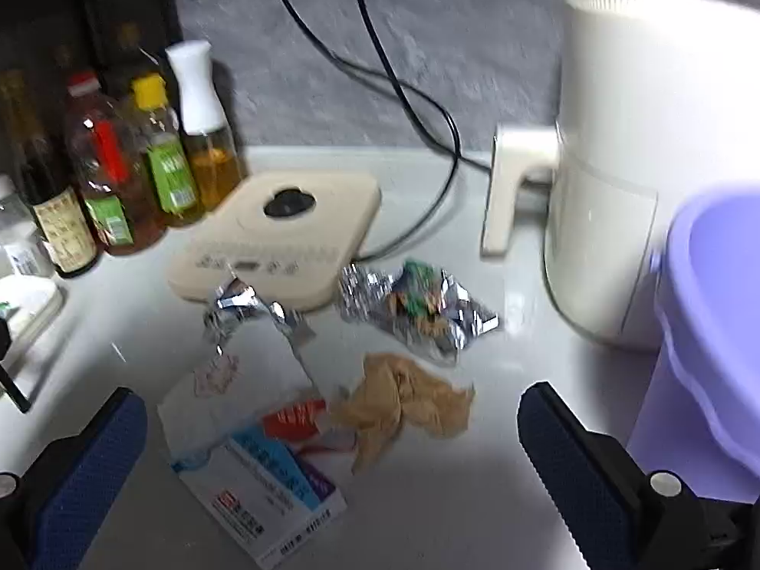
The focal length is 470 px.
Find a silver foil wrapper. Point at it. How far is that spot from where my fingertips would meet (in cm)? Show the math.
Where the fingertips would meet: pixel (335, 382), depth ≈ 12.9 cm
Silver foil wrapper: pixel (417, 303), depth ≈ 33.1 cm
Forward = object depth - fingertip depth = 33.1 - 12.9 = 20.2 cm
Right of the fingertips ≈ 6.0 cm
Down from the fingertips ≈ 0.0 cm
Straight-line distance = sqrt(forward^2 + right^2 + down^2) = sqrt(20.2^2 + 6.0^2 + 0.0^2) = 21.1 cm
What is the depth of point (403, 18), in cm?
44.8
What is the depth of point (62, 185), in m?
0.46
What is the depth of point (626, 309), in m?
0.29
